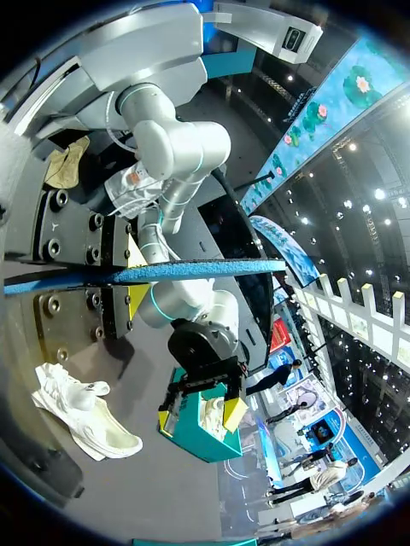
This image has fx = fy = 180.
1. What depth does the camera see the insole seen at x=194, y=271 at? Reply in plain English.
The depth is 0.10 metres.
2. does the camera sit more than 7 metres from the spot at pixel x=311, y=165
No
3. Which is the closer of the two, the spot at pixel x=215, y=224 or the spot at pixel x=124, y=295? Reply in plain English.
Closer: the spot at pixel x=124, y=295
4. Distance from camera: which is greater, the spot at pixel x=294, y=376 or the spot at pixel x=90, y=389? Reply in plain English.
The spot at pixel x=294, y=376 is further away.
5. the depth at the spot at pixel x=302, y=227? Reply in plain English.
Looks like 6.15 metres.
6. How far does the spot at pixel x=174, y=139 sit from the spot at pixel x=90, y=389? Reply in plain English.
It comes to 0.42 metres.
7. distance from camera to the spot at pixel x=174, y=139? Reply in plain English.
It's 0.25 metres away.
